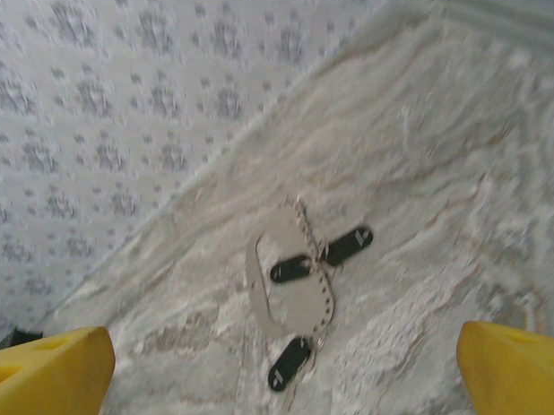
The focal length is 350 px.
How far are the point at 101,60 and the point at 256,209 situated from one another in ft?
0.863

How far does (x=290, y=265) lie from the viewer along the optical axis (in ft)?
1.070

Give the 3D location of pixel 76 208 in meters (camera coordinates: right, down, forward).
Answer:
(-0.308, 0.001, 0.539)

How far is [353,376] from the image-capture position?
24.7 cm

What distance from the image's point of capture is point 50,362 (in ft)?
0.239

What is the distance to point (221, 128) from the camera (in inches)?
20.62

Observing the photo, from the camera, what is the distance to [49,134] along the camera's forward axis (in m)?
0.462

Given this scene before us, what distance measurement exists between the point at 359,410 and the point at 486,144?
0.219 meters

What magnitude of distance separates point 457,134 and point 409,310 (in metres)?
0.153

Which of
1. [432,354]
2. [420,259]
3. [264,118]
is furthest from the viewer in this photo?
[264,118]

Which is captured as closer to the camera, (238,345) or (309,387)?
(309,387)

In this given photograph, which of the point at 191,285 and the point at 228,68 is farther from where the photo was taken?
the point at 228,68

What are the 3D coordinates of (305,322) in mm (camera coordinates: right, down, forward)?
(24, 96, 292)

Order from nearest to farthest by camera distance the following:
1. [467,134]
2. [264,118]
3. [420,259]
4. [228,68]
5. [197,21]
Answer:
[420,259], [467,134], [197,21], [228,68], [264,118]

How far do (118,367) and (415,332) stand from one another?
355 mm

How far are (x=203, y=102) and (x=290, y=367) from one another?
0.366 metres

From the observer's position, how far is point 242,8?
43.2 cm

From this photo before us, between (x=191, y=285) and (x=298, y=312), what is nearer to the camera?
(x=298, y=312)

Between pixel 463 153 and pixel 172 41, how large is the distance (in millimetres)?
359

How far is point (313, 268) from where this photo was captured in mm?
313

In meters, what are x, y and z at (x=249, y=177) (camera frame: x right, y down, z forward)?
(-0.034, -0.038, 0.444)

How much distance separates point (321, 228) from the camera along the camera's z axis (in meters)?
0.331

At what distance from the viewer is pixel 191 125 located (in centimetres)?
50.7
